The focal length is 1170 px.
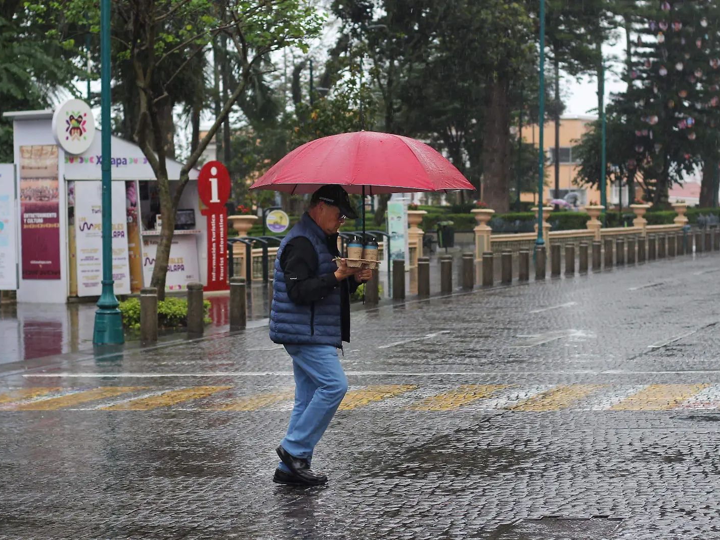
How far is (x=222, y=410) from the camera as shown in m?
9.80

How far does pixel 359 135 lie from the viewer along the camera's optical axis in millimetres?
6914

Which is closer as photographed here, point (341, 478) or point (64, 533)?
point (64, 533)

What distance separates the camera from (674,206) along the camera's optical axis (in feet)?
170

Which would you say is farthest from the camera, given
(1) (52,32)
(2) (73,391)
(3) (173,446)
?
(1) (52,32)

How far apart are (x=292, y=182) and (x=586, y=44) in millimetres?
45677

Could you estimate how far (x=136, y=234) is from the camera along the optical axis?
23.4 meters

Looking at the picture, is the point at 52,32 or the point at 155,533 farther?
the point at 52,32

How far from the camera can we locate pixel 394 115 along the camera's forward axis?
2062 inches

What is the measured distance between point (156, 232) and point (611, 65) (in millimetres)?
44888

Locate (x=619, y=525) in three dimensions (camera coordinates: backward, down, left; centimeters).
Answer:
(-586, 128, -130)

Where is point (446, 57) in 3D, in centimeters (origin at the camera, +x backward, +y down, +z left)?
(-4611, -837, -340)

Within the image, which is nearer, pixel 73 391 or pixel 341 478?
pixel 341 478

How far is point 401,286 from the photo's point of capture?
22.1 m

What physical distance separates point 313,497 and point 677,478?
2.14 meters

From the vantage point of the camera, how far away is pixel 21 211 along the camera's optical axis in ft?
72.6

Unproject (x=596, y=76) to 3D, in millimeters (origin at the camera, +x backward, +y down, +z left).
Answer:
(-61055, -10113, -12326)

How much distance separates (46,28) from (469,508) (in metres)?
31.5

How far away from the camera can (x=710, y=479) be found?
6.83m

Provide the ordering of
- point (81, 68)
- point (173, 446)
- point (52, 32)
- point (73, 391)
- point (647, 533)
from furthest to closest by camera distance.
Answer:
point (81, 68), point (52, 32), point (73, 391), point (173, 446), point (647, 533)

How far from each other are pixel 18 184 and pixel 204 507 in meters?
16.9

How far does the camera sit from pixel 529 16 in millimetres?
43827

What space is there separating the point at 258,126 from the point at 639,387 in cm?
3690
